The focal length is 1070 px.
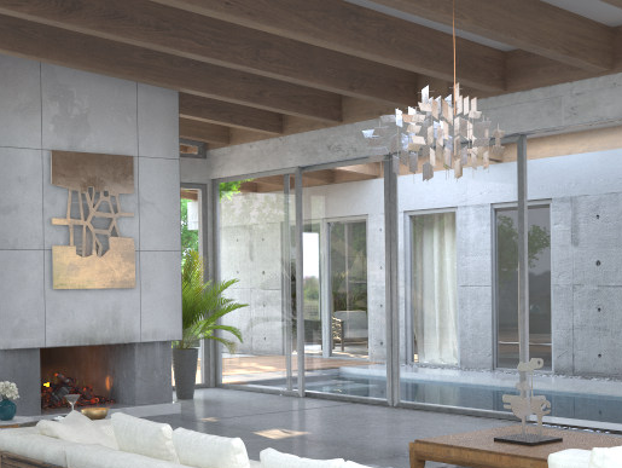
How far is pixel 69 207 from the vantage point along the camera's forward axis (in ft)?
34.4

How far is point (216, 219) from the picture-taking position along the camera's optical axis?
1408 centimetres

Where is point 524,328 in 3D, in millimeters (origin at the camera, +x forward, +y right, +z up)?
(10198, 2037, -900)

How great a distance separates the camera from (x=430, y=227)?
1120cm

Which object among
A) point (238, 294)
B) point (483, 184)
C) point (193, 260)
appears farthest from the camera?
point (238, 294)

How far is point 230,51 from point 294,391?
4.71 m

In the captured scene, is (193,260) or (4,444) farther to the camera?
(193,260)

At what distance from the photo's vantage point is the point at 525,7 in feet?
28.3

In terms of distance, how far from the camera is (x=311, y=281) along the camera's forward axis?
12691 millimetres

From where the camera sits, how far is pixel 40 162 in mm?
10365

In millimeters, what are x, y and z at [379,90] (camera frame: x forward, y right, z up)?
(10814, 686, 1429)

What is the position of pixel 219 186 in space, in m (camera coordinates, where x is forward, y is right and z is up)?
(14.04, -1.20, 0.61)

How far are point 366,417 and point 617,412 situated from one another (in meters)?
2.75

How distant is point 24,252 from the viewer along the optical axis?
1022cm

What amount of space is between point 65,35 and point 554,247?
789 cm

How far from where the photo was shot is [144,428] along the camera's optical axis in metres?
5.23

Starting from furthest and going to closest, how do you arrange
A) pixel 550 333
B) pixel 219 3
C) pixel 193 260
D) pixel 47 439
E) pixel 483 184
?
1. pixel 550 333
2. pixel 193 260
3. pixel 483 184
4. pixel 219 3
5. pixel 47 439

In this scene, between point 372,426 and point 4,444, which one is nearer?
point 4,444

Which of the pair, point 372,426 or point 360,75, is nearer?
point 372,426

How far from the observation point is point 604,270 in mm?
14409

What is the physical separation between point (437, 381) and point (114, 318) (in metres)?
3.39

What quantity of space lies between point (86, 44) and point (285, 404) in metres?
4.48

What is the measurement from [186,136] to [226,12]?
5.21m
